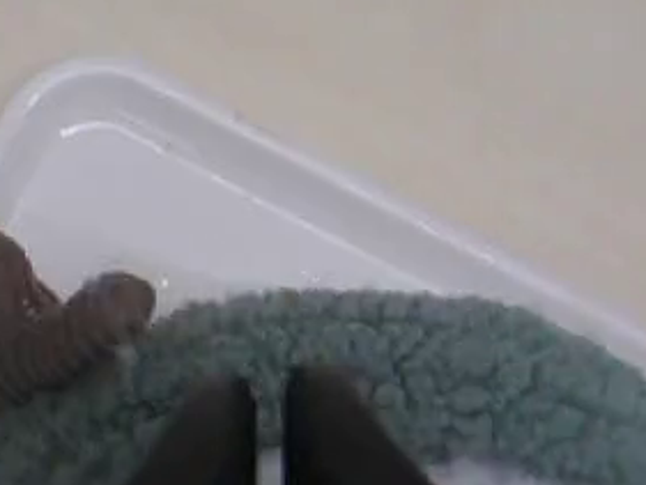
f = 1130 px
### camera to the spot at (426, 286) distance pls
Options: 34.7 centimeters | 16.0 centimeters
34.7 centimeters

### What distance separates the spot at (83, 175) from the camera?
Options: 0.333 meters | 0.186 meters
0.333 meters

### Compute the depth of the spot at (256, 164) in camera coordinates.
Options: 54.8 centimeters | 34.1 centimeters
34.1 centimeters

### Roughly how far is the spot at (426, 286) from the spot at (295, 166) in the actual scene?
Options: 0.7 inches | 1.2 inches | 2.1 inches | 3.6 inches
2.1 inches

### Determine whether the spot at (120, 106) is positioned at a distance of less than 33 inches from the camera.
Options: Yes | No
Yes

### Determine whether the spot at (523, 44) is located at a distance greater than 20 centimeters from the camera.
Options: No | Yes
Yes

